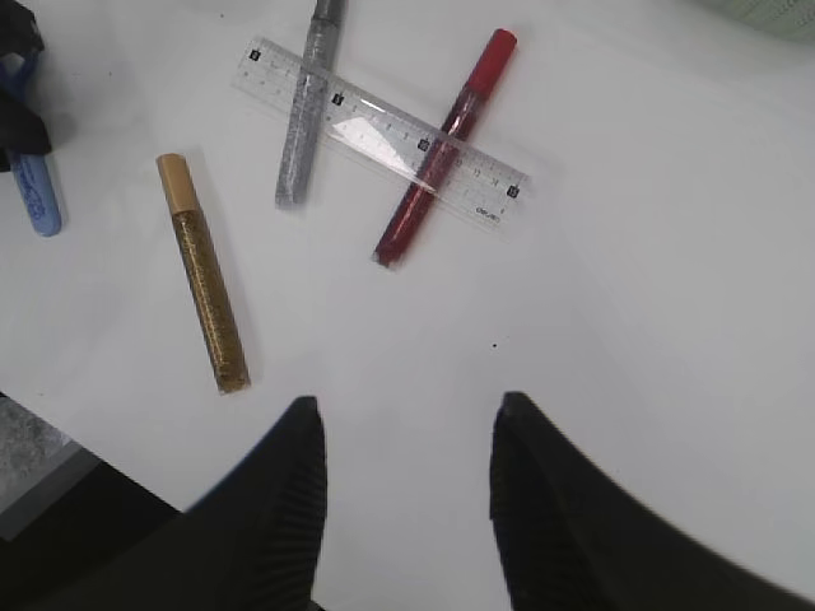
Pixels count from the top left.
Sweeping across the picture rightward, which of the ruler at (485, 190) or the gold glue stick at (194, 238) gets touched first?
the gold glue stick
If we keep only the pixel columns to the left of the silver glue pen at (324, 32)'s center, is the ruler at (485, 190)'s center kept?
no
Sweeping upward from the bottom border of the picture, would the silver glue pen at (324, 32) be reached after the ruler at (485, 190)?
yes
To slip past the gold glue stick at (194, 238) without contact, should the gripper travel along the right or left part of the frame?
right
